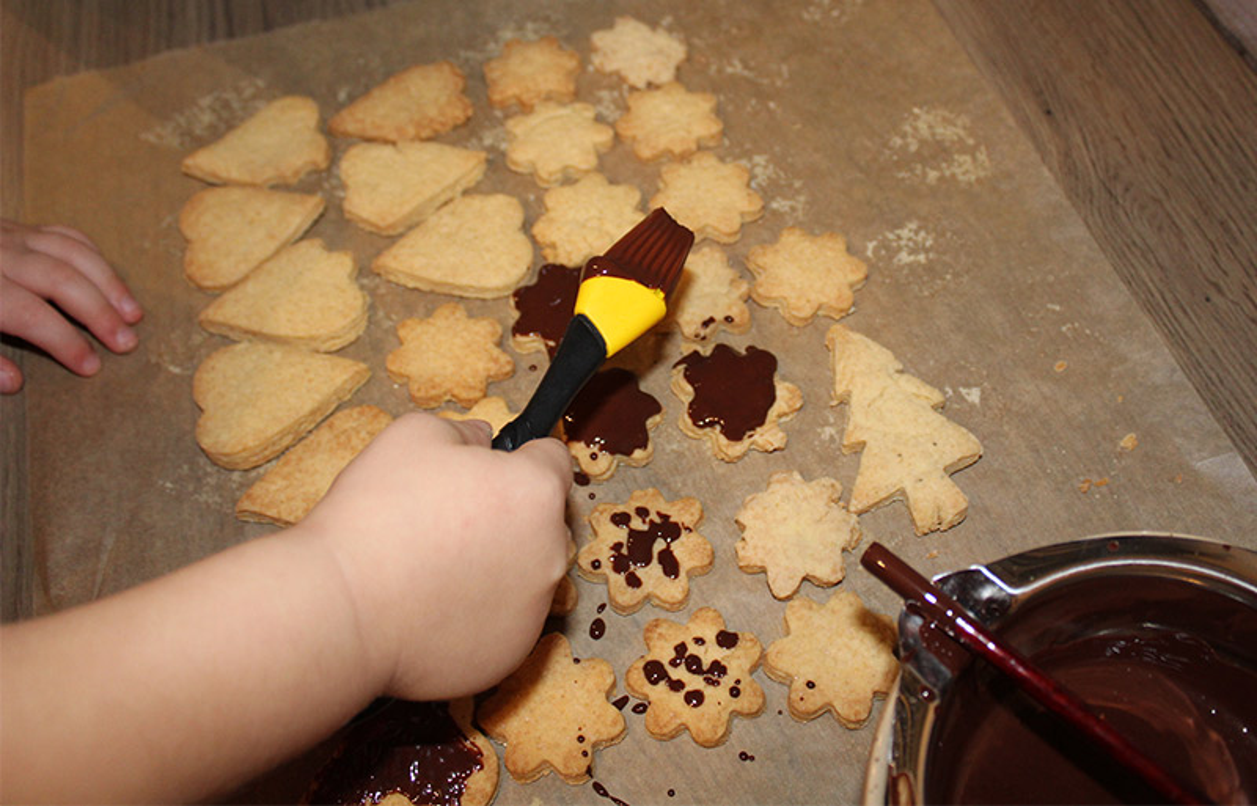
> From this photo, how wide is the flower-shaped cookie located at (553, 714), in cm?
I'd put it at 5 cm.
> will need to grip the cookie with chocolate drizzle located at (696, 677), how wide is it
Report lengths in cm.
The cookie with chocolate drizzle located at (696, 677): about 4 cm.
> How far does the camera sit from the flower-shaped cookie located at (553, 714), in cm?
The flower-shaped cookie located at (553, 714) sits about 47 cm away.
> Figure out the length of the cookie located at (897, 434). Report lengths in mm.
84 mm, roughly.
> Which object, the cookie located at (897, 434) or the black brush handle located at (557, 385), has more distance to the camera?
The cookie lies farther out.
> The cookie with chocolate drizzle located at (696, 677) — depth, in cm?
Roughly 48 cm.
